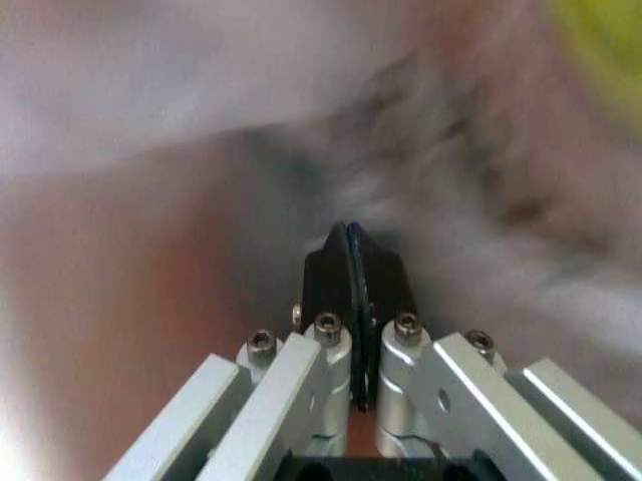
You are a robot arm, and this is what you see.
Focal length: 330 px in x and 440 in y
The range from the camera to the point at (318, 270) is 11.9 centimetres.
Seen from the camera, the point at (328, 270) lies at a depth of 11.9 centimetres.
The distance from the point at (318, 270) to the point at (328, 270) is 0.4 centimetres.
